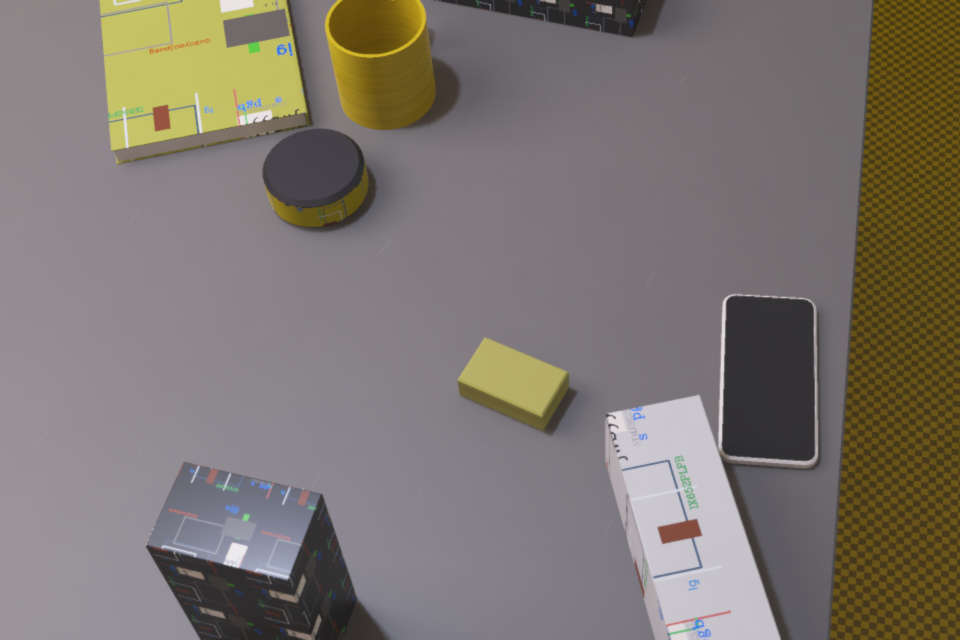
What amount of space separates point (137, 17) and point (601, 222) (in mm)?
482

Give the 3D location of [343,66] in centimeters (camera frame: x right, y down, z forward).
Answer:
(-11.4, -21.1, 121.1)

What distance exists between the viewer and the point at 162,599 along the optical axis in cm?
102.3

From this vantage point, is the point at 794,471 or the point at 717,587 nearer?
the point at 717,587

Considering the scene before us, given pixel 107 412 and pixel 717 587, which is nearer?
pixel 717 587

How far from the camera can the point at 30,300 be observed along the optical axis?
118.0cm

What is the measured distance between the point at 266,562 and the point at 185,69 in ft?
1.91

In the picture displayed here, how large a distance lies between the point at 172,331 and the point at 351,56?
0.27 m

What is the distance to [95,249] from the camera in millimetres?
1206

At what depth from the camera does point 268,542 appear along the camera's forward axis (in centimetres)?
86.8

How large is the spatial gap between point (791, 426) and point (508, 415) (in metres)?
0.21

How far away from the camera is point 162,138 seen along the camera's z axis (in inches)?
49.10

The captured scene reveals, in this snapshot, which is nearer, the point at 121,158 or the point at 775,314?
the point at 775,314

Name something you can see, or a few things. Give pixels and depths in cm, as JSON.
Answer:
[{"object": "can", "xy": [315, 178], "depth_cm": 118.8}, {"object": "block", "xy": [513, 383], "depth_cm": 107.7}]

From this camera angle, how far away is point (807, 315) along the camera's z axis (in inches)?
43.77

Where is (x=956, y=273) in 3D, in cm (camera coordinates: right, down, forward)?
(64.7, -6.3, 197.1)

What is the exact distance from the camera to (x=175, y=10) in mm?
1336

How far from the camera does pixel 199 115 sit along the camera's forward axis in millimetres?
1259
